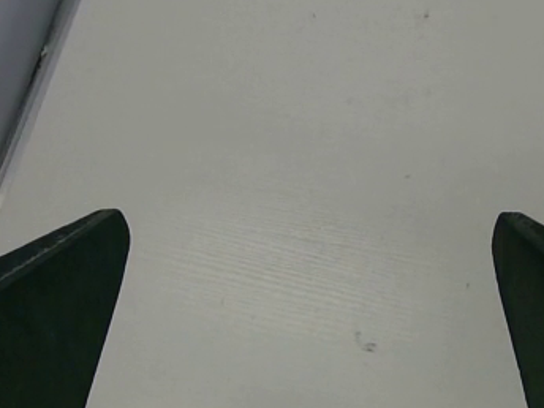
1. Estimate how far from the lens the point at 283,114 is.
Approximately 48.9 cm.
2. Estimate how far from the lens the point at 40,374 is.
Approximately 11.3 cm.
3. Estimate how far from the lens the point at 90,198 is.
Approximately 48.0 cm.
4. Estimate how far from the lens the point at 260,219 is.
Approximately 47.0 cm.
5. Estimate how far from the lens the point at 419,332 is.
Approximately 44.4 cm.
